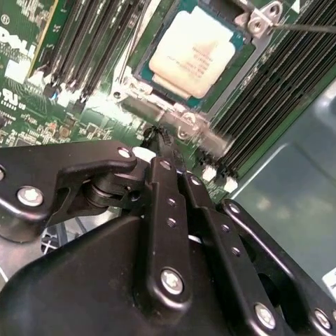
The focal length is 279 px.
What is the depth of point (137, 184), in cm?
11.9
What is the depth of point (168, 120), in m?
0.203
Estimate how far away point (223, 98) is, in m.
0.191
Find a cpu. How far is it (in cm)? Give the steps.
Position in the image: (197, 52)
Opposite edges: (163, 35), (221, 73)
Size in pixels = √((221 − 163)² + (73 − 35)²) = 69 px
Real size ≈ 4.3 cm
Distance from the camera = focal length × real size / size in pixels = 279 × 4.3 / 69 = 17.4 cm
